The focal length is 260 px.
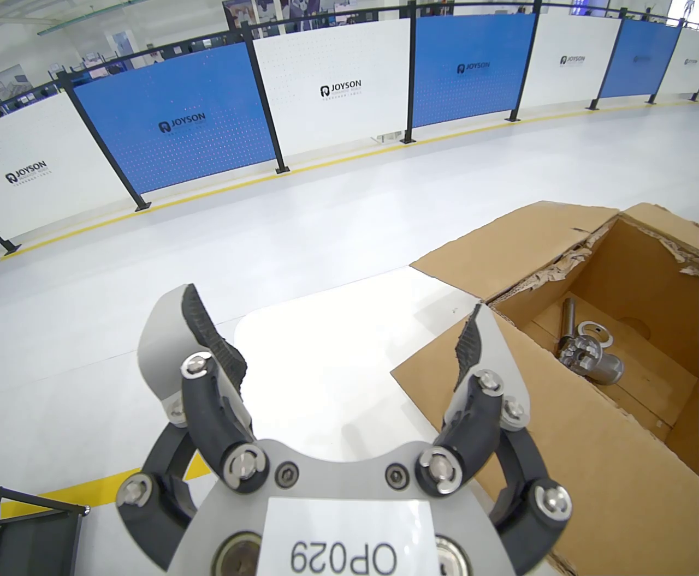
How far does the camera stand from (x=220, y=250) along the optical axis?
71.57 inches

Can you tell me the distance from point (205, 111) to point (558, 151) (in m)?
3.334

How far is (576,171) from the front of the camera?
2.141 metres

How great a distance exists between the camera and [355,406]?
644 mm

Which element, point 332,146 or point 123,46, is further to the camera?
point 123,46

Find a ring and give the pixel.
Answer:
(595, 330)

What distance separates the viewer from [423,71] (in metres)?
2.447

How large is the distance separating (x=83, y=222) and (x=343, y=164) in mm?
2613

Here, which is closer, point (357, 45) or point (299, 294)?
point (299, 294)

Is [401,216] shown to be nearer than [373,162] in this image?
Yes

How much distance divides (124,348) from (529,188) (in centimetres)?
292.3

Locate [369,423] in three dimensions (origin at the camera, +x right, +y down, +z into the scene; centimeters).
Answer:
(7.4, 30.9, 62.2)

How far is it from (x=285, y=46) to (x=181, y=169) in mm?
1390

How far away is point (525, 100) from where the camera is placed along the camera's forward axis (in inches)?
115.26

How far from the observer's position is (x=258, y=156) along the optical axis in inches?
99.03

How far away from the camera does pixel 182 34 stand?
504.5 cm

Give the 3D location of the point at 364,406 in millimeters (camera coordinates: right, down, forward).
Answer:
(63, 276, 640)

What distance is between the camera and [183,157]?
91.25 inches
